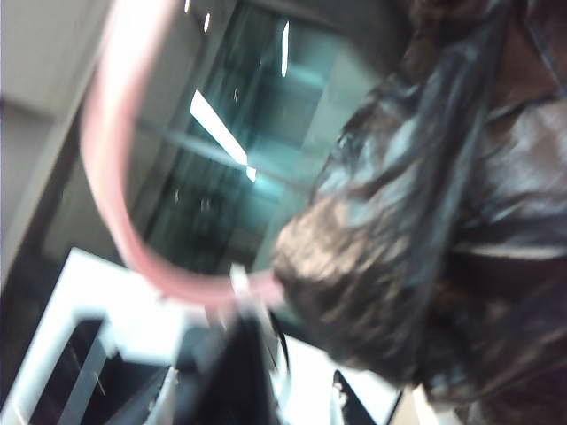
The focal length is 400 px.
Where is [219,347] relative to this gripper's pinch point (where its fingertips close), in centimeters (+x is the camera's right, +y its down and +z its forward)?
(-2.3, 2.6, 9.0)

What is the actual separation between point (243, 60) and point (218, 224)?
133.3 centimetres

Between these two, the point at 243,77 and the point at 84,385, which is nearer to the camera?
the point at 84,385

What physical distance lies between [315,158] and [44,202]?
173.5cm

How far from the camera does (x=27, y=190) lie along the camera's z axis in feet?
7.750

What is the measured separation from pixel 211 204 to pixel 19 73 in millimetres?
1644

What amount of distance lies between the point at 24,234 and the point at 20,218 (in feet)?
0.337

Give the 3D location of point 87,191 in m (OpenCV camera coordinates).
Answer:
(-1.395, -0.136, 2.805)

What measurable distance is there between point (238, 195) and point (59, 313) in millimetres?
2445

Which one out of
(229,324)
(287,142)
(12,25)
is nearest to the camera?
(229,324)

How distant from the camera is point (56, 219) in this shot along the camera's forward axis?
2.629 meters

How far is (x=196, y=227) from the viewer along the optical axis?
3.387 metres

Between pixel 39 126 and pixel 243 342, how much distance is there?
8.727 ft

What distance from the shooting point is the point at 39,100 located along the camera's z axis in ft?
7.153

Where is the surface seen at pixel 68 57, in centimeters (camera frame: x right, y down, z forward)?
(-122.5, -85.4, 225.4)

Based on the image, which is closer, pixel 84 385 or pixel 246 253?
pixel 84 385

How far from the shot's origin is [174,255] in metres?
3.447

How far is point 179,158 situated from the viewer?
3.351 meters

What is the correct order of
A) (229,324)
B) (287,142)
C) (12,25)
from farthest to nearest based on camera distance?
(287,142) > (12,25) > (229,324)

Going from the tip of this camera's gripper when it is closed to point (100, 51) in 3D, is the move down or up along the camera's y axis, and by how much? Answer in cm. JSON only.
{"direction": "up", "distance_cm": 101.1}

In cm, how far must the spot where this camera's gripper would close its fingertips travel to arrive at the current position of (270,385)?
11.9

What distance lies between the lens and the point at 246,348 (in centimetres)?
19.0

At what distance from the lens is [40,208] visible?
8.135 ft

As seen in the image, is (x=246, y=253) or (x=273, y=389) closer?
(x=273, y=389)

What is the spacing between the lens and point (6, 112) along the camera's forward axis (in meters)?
2.290

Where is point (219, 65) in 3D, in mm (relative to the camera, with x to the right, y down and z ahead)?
(-558, -1171, 3254)
